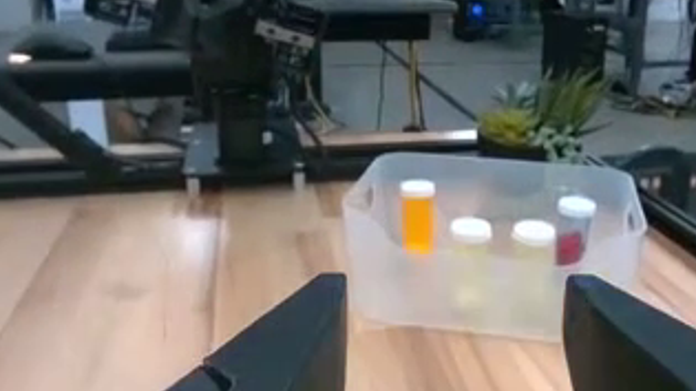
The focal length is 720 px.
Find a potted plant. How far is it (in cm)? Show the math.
Position in the image: (538, 127)
Endpoints: (480, 117), (593, 117)
Size in the image = 593 − 480 = 113 px
Actual size ≈ 11.3 cm
Distance = focal length × actual size / size in the image = 720 × 11.3 / 113 = 72.0 cm
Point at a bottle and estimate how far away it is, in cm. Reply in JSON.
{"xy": [418, 188], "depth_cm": 55.1}
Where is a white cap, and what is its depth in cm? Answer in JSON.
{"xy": [531, 233], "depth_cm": 47.4}
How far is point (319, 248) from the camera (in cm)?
60.7
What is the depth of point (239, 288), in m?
0.54
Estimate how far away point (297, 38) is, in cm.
57.7
